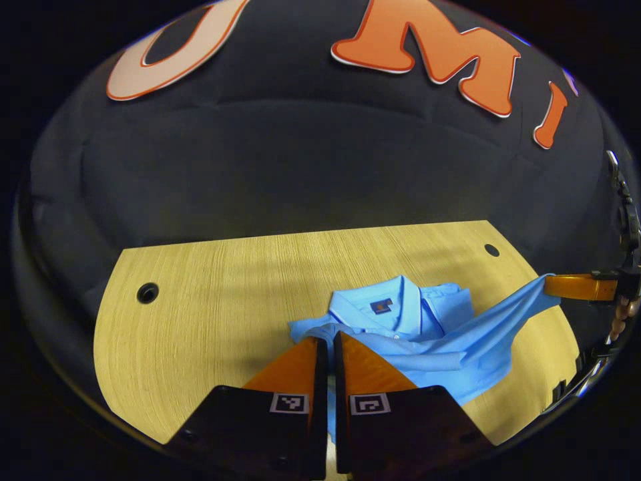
deeper of point (298, 310) and point (248, 265) = Point (248, 265).
range the wooden table seen at (203, 307) to point (248, 265) = 0.133 m.
viewer distance to the wooden table seen at (203, 307) = 0.318 m.
farther from viewpoint point (234, 134) vs point (330, 154) = Point (330, 154).
point (356, 98) camera depth = 0.245 m.
depth reading for point (316, 86) = 0.225 m.
lens-to-point (191, 292) distance = 0.339 m.
